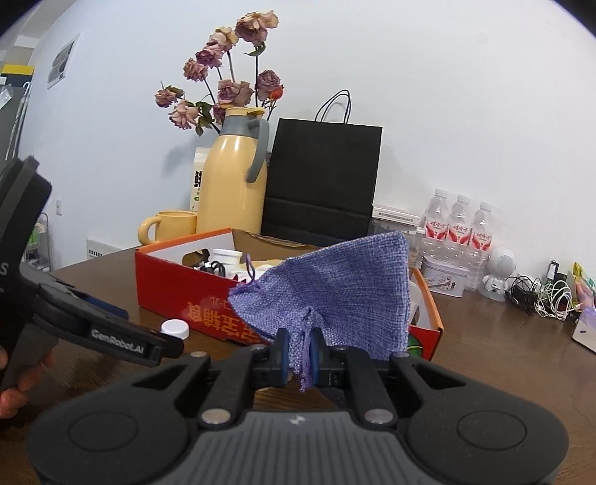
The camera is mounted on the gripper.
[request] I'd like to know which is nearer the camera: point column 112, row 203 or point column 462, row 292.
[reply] point column 462, row 292
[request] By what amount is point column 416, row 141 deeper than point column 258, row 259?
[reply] 120 millimetres
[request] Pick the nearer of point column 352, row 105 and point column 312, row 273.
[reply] point column 312, row 273
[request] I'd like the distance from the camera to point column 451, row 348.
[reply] 316 millimetres
